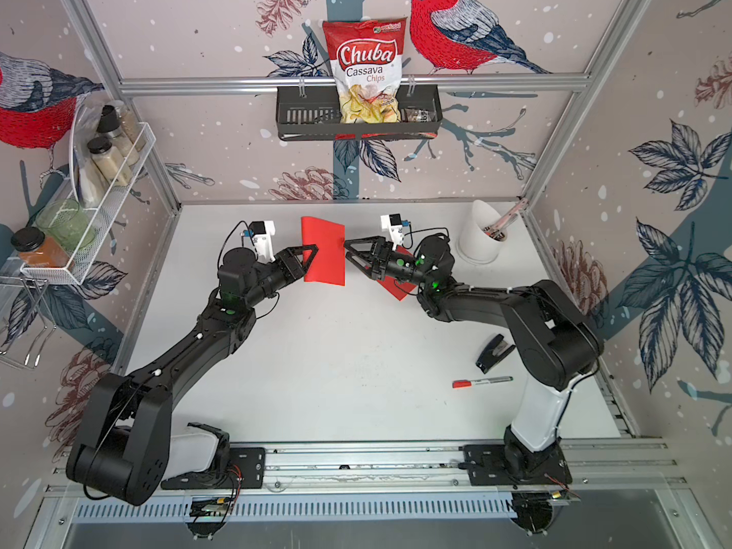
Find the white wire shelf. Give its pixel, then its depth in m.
(75, 235), 0.671 m
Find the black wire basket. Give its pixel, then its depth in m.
(304, 113), 0.956 m
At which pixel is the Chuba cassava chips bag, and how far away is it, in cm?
(366, 53), 80.9 cm
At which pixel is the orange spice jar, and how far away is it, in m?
(35, 249), 0.604 m
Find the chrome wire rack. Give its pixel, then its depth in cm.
(2, 320), 65.4 cm
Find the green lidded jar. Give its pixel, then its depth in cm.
(66, 224), 71.9 cm
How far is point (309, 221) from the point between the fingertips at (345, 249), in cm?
10.2
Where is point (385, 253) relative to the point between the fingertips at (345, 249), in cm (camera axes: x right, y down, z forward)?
8.2, 0.7, -6.3
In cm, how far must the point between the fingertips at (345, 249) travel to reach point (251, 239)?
21.4
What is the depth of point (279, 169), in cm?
119.4
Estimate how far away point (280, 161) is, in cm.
117.3
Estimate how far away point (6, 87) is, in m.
0.662
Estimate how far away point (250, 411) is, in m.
0.824
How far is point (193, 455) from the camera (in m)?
0.585
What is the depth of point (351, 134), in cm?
91.0
